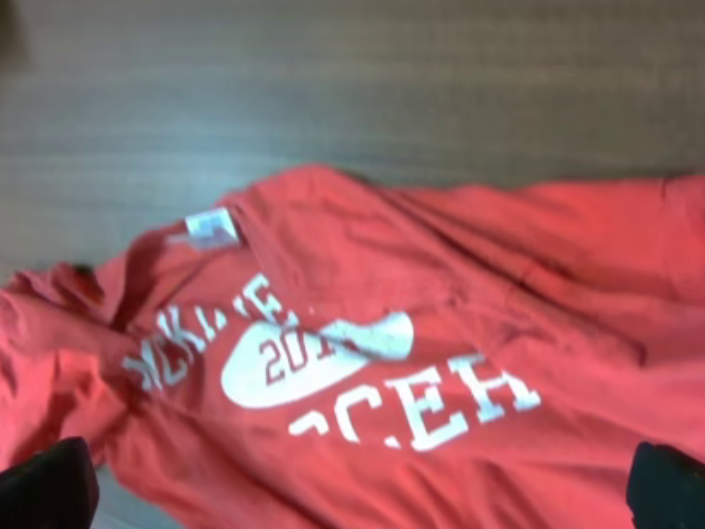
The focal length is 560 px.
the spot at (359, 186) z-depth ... 14 in.
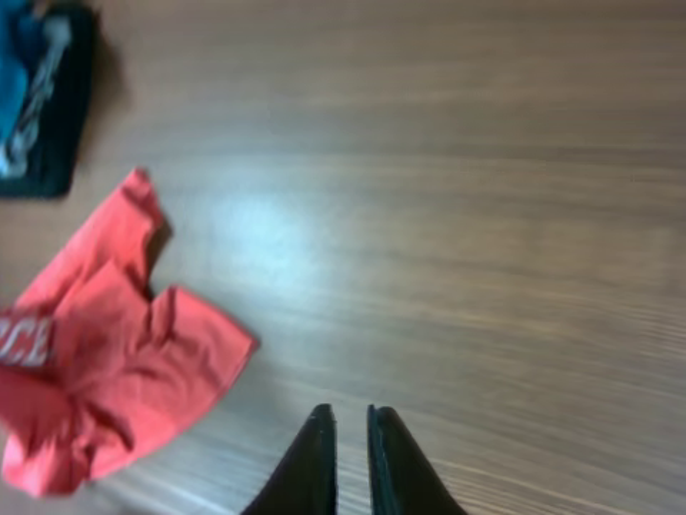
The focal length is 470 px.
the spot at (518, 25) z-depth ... 16 in.
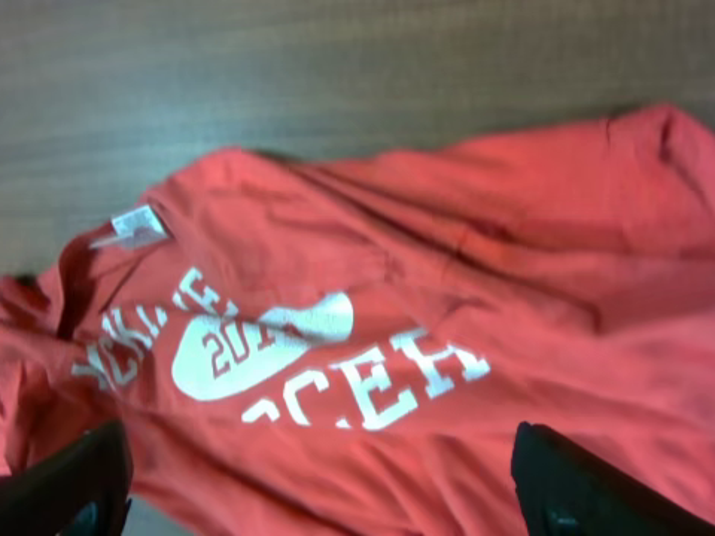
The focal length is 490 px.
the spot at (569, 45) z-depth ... 10 in.
